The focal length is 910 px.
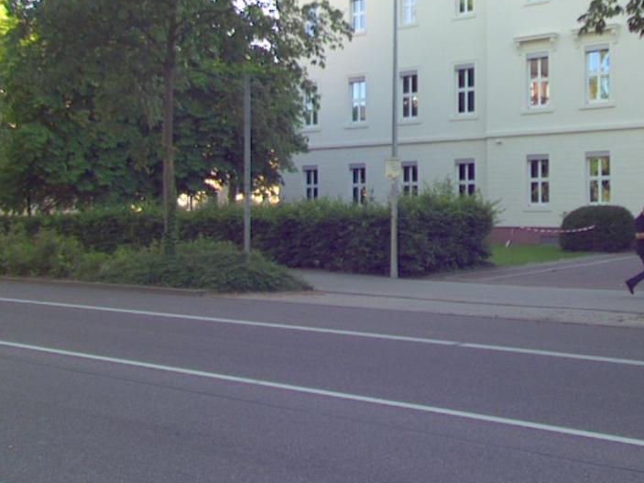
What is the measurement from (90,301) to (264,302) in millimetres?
3241

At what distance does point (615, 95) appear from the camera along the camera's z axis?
34.4 m

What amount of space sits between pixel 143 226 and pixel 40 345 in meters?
17.7

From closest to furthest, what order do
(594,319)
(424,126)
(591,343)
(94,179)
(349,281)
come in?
(591,343) < (594,319) < (349,281) < (94,179) < (424,126)

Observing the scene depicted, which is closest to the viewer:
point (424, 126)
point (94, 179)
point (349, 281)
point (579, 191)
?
point (349, 281)

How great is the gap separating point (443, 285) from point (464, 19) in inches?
838

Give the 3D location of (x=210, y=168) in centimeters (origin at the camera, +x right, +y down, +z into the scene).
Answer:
(-401, -261, 3308)

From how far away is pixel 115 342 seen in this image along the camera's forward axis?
10.7m

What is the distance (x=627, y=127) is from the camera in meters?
34.1

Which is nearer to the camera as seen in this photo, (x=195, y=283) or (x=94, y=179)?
(x=195, y=283)

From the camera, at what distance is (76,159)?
107ft

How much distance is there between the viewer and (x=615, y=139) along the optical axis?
34.5 m

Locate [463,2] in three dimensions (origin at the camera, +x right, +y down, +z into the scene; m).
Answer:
(6.28, -10.24, 39.60)

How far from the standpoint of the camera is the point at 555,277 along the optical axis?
22791 mm

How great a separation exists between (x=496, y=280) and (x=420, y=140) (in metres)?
19.8

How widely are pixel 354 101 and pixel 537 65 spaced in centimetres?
1019

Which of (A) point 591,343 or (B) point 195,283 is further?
(B) point 195,283

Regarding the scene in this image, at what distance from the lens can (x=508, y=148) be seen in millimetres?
37692

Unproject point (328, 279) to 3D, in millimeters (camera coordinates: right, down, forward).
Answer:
(166, 862, 22053)

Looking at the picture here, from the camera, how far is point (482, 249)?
2417cm

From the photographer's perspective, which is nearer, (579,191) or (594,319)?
(594,319)

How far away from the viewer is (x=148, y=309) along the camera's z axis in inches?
606

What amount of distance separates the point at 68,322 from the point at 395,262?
410 inches
